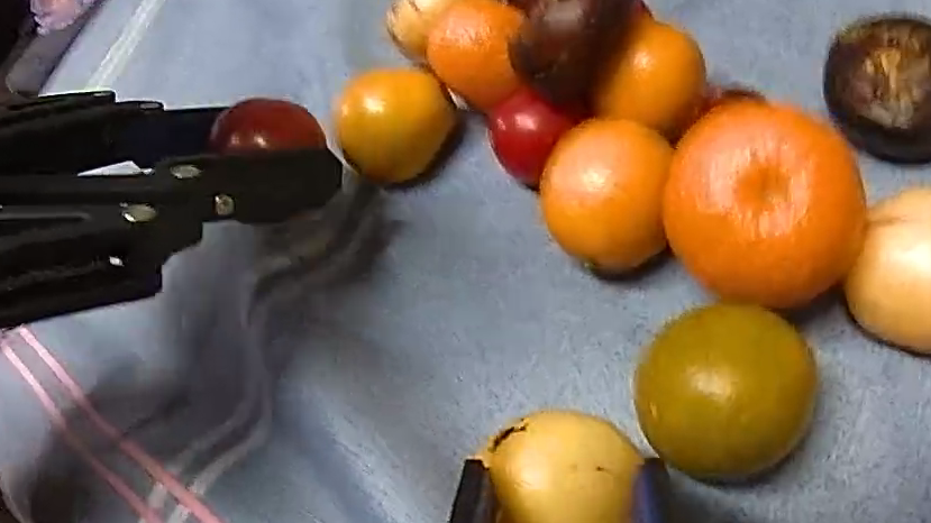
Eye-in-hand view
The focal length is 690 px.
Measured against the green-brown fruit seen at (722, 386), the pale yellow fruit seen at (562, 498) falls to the left in the image.
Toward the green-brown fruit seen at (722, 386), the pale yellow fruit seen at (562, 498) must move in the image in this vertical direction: up.
